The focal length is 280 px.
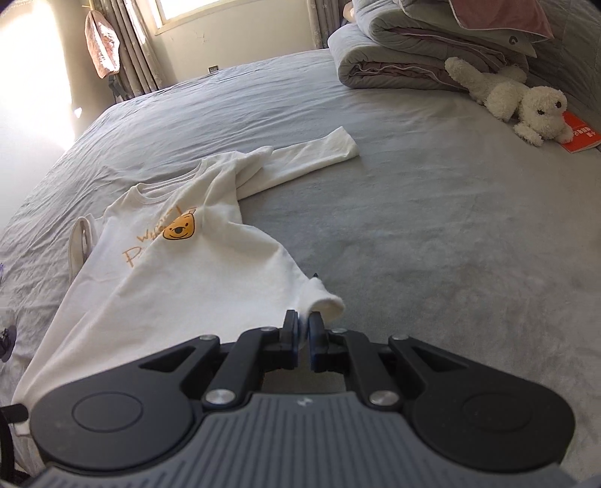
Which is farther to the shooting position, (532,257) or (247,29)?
(247,29)

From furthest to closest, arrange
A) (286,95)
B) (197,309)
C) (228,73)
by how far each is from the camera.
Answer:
(228,73)
(286,95)
(197,309)

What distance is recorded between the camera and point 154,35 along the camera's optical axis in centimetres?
168.1

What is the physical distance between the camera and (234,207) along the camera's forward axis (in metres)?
0.341

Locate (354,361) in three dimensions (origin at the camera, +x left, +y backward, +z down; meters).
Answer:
(-0.015, -0.074, 0.032)

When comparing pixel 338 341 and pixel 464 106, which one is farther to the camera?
pixel 464 106

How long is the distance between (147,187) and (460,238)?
0.537 meters

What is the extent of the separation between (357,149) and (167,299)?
0.351 meters

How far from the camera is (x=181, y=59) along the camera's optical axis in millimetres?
1920

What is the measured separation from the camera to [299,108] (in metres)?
0.610

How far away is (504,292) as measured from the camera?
0.231 metres

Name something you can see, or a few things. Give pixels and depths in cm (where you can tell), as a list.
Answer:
- red booklet (580, 135)
- white plush dog (522, 101)
- shirt (195, 270): 26.5 cm

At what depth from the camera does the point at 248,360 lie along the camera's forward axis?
74 mm

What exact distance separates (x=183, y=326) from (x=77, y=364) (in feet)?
0.466

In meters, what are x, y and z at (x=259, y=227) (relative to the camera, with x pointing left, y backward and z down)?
(0.055, -0.357, -0.029)

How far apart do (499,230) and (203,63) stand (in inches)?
103.39

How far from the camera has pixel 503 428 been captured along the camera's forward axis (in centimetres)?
3.8

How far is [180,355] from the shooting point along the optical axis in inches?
2.99
